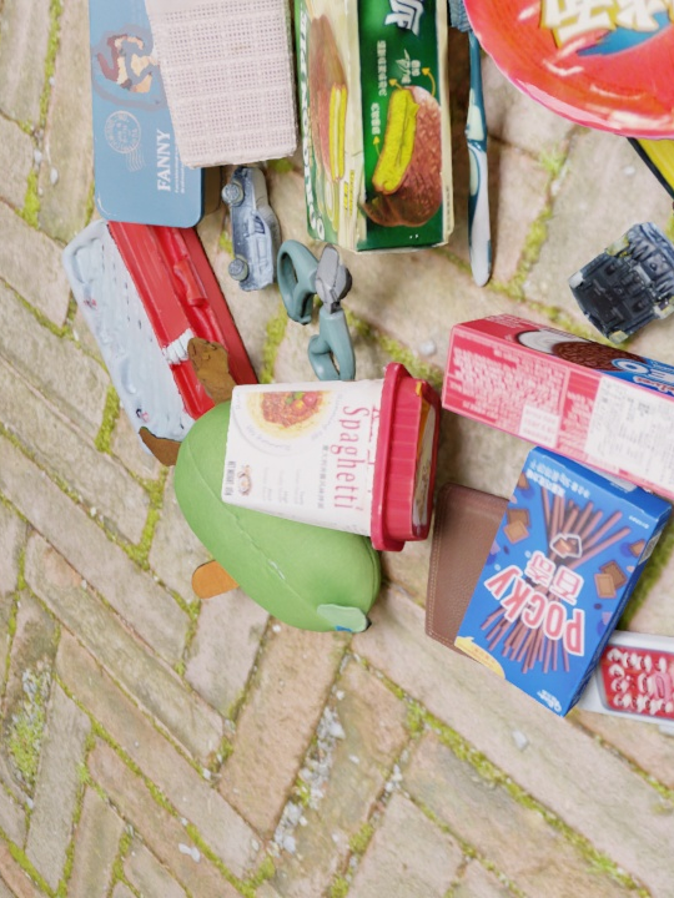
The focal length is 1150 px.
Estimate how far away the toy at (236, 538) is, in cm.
86.1
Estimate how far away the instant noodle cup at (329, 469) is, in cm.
74.1
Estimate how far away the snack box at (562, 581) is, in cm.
69.5
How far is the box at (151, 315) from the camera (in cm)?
94.6
